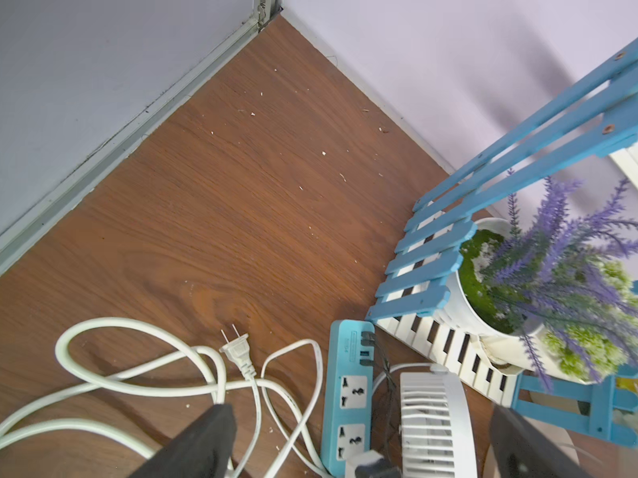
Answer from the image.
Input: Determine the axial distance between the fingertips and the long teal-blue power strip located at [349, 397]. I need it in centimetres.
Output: Still 14.3 cm.
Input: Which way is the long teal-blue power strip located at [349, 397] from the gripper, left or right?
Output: Left, that's it.
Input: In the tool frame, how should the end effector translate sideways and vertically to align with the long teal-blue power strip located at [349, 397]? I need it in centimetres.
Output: Go 1.1 cm left and 19.9 cm down.
